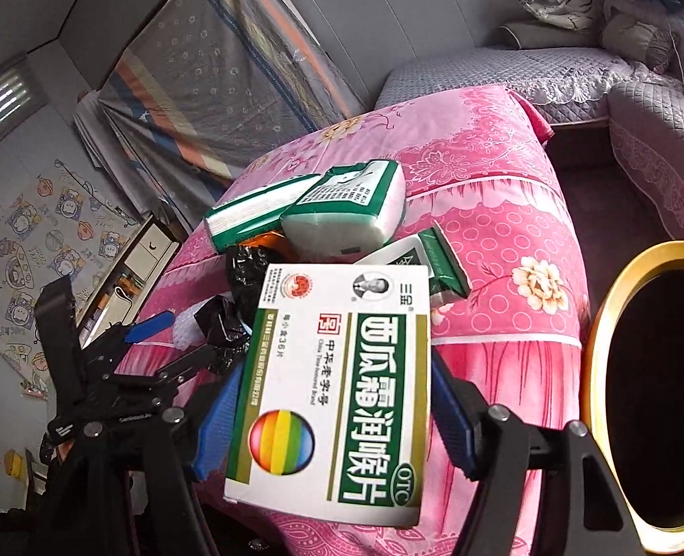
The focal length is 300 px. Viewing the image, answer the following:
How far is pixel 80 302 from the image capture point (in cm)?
166.0

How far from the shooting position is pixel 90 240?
5.876 ft

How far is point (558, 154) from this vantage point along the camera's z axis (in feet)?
2.725

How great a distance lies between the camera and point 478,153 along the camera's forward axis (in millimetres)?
307

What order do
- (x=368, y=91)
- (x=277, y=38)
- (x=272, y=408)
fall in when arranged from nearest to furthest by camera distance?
(x=272, y=408), (x=277, y=38), (x=368, y=91)

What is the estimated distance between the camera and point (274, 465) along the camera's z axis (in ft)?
0.260

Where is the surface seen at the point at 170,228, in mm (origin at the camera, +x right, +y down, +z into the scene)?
(-1551, -451, 2341)

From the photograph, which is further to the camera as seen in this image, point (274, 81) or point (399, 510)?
point (274, 81)

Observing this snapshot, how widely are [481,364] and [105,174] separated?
3034mm

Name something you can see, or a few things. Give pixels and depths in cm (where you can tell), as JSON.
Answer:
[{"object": "pink bedspread", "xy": [504, 222], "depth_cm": 22.8}, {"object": "white-and-green medicine box", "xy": [336, 386], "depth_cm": 9.1}, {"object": "yellow-rimmed bin", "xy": [598, 338]}]

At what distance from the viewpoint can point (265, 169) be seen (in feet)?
2.194

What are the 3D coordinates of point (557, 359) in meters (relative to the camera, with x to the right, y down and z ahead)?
(0.140, 0.052, 0.149)

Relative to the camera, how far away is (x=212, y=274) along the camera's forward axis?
449mm

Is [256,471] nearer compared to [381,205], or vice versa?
[256,471]

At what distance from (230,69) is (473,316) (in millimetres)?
1691

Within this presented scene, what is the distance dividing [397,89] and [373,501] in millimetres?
1389

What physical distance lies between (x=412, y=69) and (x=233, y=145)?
1.138m

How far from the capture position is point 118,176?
75.48 inches
